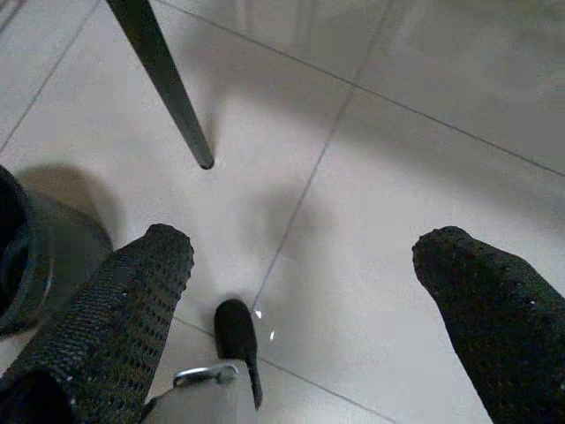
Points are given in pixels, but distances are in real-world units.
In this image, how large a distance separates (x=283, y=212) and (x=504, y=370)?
58.9 cm

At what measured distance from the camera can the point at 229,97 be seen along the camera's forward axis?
26.97 inches

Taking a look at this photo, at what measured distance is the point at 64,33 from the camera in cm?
70.8

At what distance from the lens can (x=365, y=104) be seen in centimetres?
69.9

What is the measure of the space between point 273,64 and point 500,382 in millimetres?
712

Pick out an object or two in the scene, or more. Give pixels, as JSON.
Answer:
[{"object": "bare tiled floor", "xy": [372, 149]}]

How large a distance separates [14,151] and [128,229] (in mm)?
267

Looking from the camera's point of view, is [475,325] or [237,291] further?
[237,291]

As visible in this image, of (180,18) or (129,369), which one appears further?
(180,18)

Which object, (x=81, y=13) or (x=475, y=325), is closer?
(x=475, y=325)

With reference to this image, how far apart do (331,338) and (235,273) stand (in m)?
0.202

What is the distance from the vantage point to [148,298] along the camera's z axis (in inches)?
2.94

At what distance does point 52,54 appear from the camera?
70.1cm

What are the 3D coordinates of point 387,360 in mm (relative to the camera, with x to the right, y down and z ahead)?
(181, 263, 614)

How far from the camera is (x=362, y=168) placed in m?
0.673

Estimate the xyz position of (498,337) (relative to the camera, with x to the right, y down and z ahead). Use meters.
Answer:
(0.042, 0.025, 0.069)

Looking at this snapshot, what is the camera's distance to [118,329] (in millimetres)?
63

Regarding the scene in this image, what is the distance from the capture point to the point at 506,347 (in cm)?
6.7
